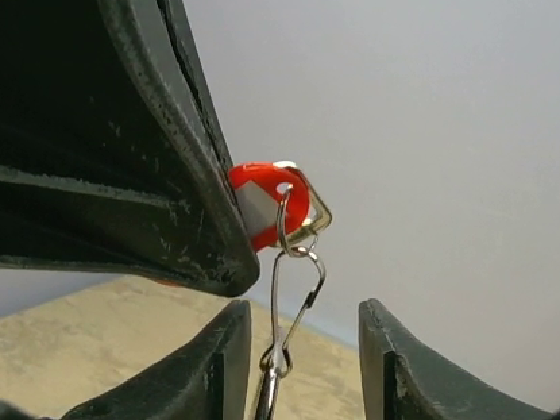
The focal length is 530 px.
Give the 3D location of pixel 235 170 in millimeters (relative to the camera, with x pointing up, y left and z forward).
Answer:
(8, 9, 113)

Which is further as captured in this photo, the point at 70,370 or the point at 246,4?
the point at 246,4

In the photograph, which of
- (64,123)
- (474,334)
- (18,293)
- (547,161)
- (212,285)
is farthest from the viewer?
(18,293)

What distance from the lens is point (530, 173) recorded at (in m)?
0.589

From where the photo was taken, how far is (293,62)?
751 mm

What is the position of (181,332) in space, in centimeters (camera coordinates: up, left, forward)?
(-16.7, 13.3, 71.6)

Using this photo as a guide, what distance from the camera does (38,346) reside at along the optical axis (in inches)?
25.54

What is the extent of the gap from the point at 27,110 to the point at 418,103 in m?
0.615

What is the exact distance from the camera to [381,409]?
10.2 cm

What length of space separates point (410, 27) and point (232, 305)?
23.17 inches

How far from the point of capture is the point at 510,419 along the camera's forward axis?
2.56 inches

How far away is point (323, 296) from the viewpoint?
2.581ft

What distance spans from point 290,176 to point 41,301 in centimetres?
76.6

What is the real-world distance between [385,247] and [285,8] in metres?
0.352

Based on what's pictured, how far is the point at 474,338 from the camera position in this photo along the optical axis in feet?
2.155

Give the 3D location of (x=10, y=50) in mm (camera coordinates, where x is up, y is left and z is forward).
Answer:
(23, 39, 81)

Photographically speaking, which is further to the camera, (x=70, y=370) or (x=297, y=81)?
(x=297, y=81)

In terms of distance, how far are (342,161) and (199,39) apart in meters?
0.307

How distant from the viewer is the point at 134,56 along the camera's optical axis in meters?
0.078

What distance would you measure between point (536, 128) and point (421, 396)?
57.8 centimetres

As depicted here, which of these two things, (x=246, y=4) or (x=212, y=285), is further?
(x=246, y=4)

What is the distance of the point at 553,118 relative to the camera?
566mm

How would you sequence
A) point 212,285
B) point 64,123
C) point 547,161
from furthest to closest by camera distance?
1. point 547,161
2. point 212,285
3. point 64,123
